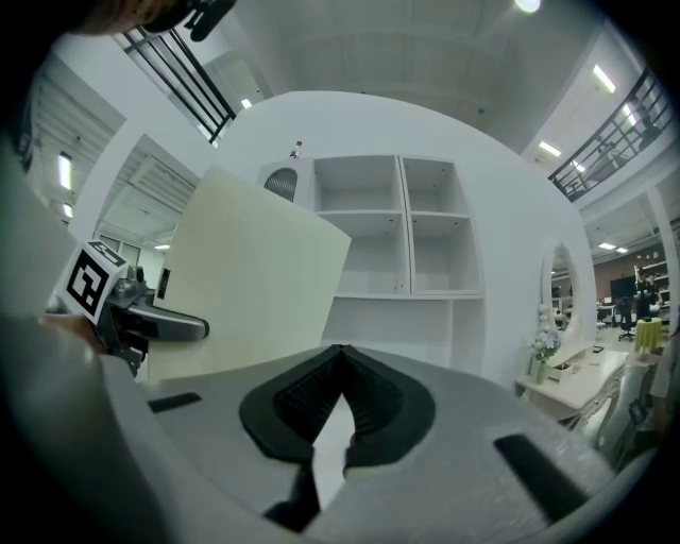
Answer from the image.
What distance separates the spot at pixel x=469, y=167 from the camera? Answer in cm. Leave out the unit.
87.0
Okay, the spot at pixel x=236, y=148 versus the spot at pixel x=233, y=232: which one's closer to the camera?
spot at pixel x=233, y=232
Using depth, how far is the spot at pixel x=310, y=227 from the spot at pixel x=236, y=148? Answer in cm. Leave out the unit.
185.9
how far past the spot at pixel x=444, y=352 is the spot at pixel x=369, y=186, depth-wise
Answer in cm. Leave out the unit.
19.4
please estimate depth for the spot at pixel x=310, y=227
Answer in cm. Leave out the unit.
22.5
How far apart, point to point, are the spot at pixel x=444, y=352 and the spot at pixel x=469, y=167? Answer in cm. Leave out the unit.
124.2
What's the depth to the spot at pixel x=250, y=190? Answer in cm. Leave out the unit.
18.3
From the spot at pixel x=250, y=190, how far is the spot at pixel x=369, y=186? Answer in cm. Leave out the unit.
82.8
